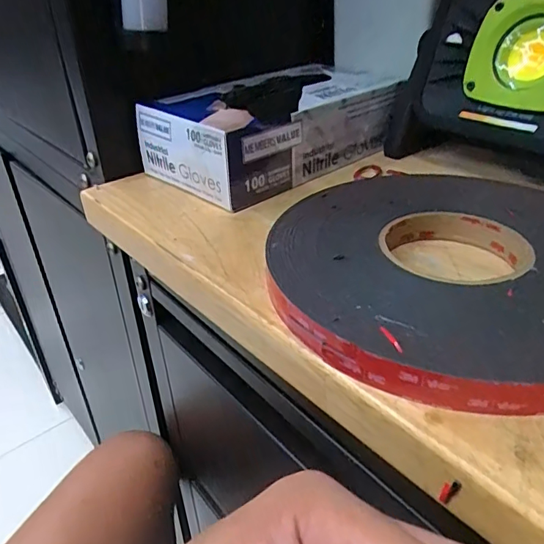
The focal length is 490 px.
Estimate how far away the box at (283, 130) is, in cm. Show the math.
Opposite edges: (141, 162), (394, 101)
Physical size ≈ 23.4 cm
Size in pixels = √((394 − 141)² + (162 − 101)²) = 260 px
Depth = focal length × physical size ÷ size in pixels = 490 × 23.4 ÷ 260 = 44.1 cm
